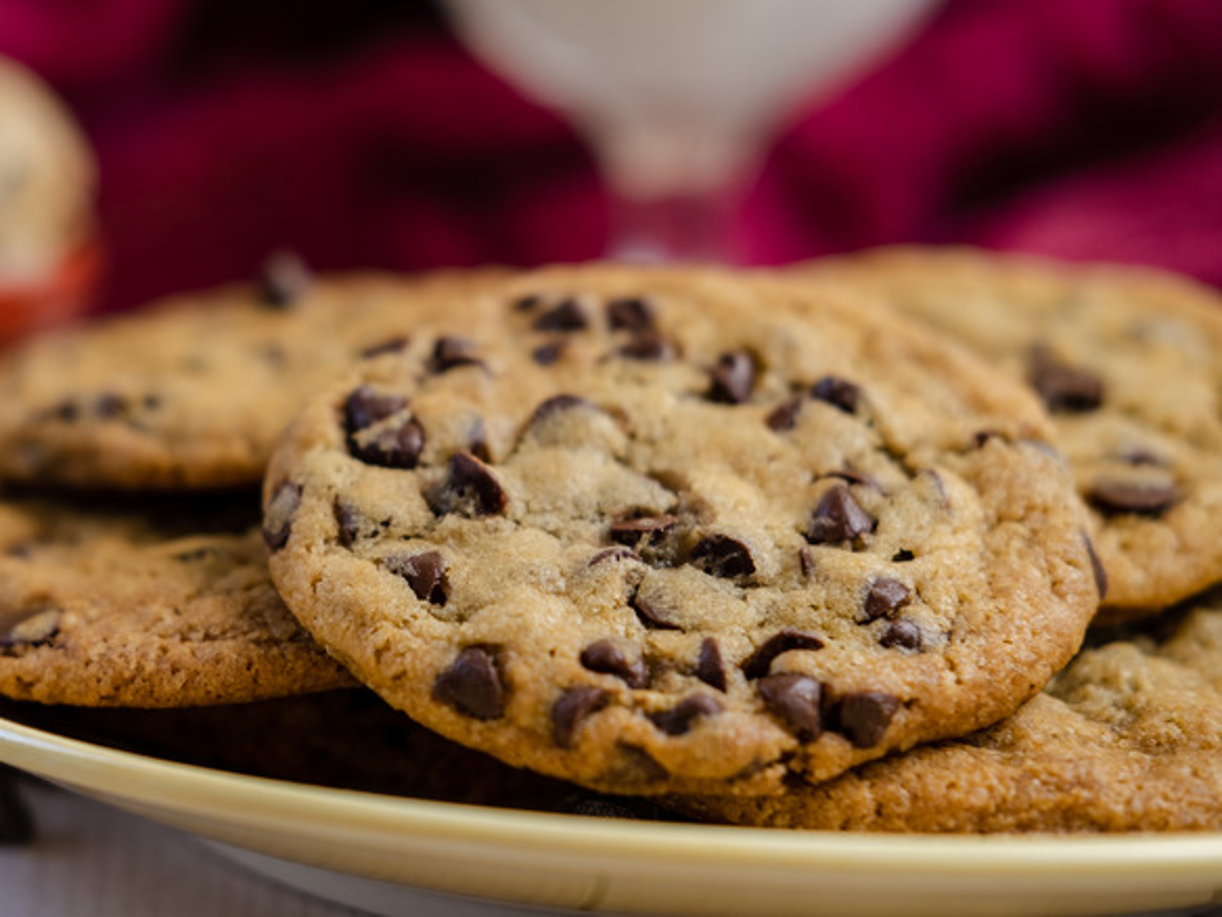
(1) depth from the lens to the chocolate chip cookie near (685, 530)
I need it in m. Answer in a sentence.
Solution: The camera is separated from the chocolate chip cookie near (685, 530) by 0.239 meters.
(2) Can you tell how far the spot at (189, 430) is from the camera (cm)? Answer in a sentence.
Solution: The depth of the spot at (189, 430) is 27.2 centimeters.
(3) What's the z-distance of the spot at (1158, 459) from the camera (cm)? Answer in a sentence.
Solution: The distance between the lens and the spot at (1158, 459) is 26.3 centimeters.
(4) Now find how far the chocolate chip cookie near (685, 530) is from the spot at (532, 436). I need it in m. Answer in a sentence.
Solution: The 3D distance between the spot at (532, 436) and the chocolate chip cookie near (685, 530) comes to 0.022 meters.
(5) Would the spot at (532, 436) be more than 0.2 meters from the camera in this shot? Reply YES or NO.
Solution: YES
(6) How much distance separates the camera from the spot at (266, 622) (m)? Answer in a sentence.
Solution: The spot at (266, 622) is at a depth of 0.240 meters.
